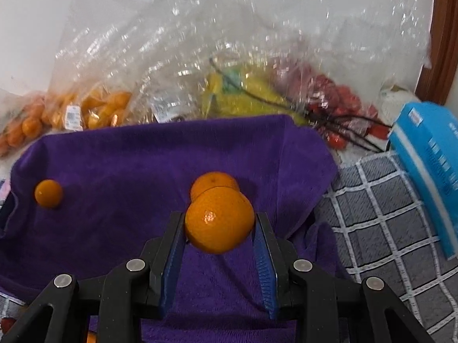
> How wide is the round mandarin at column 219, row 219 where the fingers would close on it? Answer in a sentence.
The breadth of the round mandarin at column 219, row 219 is about 0.032 metres.
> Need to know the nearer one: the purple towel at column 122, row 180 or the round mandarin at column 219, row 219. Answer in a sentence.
For the purple towel at column 122, row 180 versus the round mandarin at column 219, row 219, closer to the camera is the round mandarin.
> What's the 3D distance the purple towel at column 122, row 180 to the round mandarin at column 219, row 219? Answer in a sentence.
Measured point to point, the purple towel at column 122, row 180 and the round mandarin at column 219, row 219 are 0.183 metres apart.
